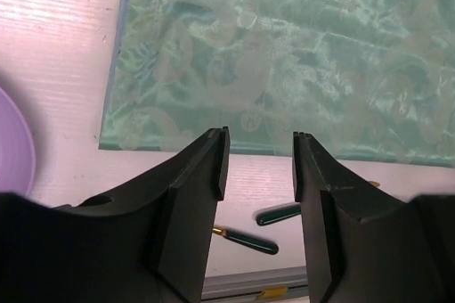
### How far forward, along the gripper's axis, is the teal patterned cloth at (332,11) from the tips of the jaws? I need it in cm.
26.6 centimeters

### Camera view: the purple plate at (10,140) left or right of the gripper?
Left

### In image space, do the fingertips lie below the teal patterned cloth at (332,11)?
Yes

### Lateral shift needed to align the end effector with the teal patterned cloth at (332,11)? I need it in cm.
7.6 centimeters right

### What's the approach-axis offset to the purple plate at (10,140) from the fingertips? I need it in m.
0.080 meters

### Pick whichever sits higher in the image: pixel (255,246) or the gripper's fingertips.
The gripper's fingertips

